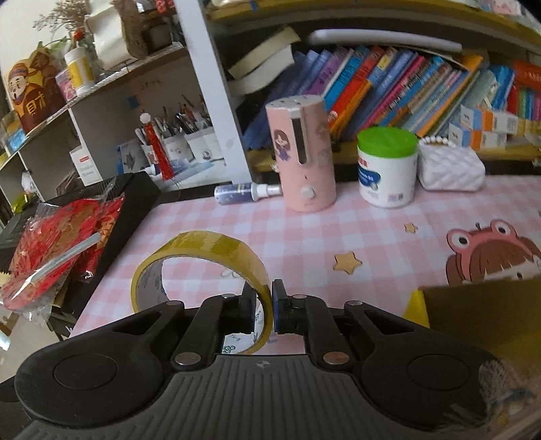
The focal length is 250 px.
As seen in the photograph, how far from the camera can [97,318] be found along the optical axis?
307 millimetres

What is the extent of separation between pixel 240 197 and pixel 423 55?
465 mm

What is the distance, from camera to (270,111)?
0.322 metres

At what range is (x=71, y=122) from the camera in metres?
0.757

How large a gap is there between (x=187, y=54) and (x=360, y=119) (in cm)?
51.8

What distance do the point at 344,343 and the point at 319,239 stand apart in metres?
0.284

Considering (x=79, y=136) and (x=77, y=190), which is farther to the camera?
(x=77, y=190)

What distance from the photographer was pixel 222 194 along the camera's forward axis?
44.9 cm

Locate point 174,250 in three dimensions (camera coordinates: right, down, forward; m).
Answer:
(-0.042, 0.013, 0.120)

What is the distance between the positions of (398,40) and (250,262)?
0.468 meters

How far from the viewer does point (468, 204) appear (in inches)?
12.26

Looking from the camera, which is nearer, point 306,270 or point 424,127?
point 306,270

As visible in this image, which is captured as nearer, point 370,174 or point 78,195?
point 370,174

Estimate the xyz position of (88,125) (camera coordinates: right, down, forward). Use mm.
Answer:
(-479, -276, 542)

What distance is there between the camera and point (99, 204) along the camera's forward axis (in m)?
0.446

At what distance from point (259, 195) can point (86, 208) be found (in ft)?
1.300

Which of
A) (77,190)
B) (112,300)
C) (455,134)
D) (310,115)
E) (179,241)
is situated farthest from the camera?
(77,190)

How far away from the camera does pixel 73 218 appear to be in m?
0.462

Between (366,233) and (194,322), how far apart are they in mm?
303

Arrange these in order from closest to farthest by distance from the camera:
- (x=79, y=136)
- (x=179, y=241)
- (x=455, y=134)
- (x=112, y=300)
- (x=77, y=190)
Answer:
(x=179, y=241) < (x=112, y=300) < (x=455, y=134) < (x=79, y=136) < (x=77, y=190)

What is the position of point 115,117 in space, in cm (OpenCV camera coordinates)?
(-45.1, -33.2, 64.1)

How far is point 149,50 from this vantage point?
39.8 centimetres

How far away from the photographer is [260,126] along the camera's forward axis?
0.487m
